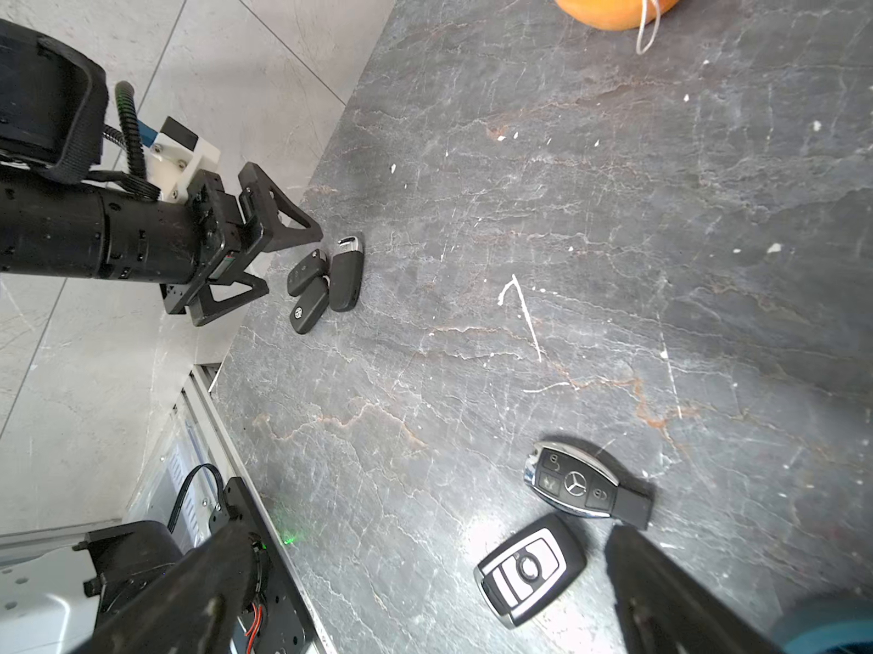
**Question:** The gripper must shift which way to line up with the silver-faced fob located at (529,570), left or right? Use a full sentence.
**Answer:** To center on the silver-faced fob located at (529,570), the arm must translate right.

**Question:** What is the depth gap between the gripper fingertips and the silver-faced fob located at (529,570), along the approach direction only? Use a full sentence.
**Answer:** The forward distance from the fingertips along the approach axis to the silver-faced fob located at (529,570) is 8.1 centimetres.

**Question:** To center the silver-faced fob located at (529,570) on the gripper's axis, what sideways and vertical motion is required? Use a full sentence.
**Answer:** The in-plane displacement from the gripper axis to the silver-faced fob located at (529,570) amounts to 5.9 centimetres right and 14.0 centimetres down.

